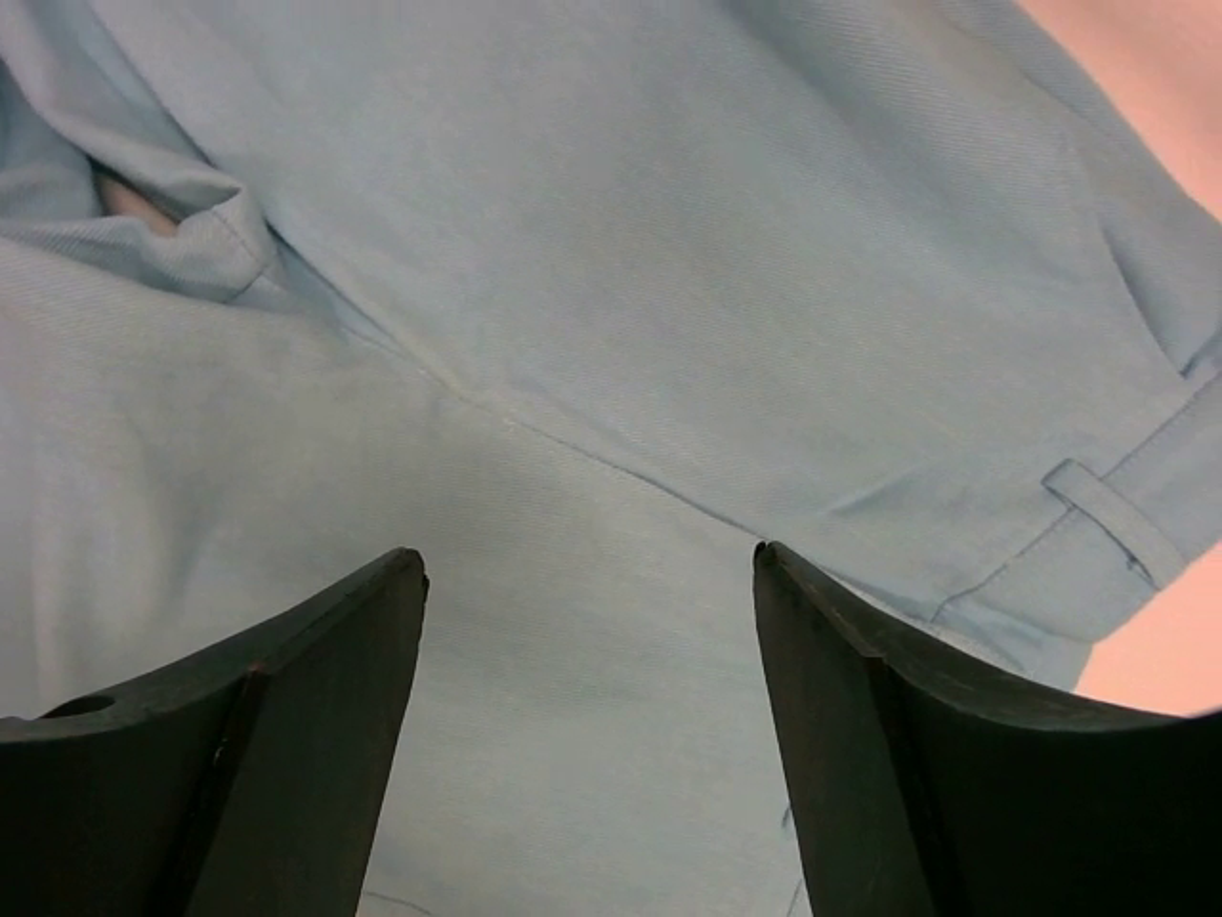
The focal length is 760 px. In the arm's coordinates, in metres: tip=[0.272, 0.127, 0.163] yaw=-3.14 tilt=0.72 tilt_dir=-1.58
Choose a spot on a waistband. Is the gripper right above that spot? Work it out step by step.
Waistband: at (1169, 476)
Spot straight below the gripper: (599, 461)
Gap right in the picture ≈ 0.217 m
Gap up in the picture ≈ -0.008 m
Picture right, in the arm's axes = (cos(yaw), sin(yaw)) = (cos(-3.14), sin(-3.14)) = (-1.000, -0.002)
Picture up, in the arm's axes = (-sin(yaw), cos(yaw)) = (0.002, -1.000)
Move = gap right × picture right + gap up × picture up = 0.217 × (-1.000, -0.002) + (-0.008) × (0.002, -1.000) = (-0.217, 0.008) m
New position = tip + move = (0.272, 0.127) + (-0.217, 0.008) = (0.055, 0.135) m
Length of the move = √((-0.217)² + 0.008²) = 0.217 m
Lined up (within 0.02 m)? 0.217 ≥ 0.02, so no
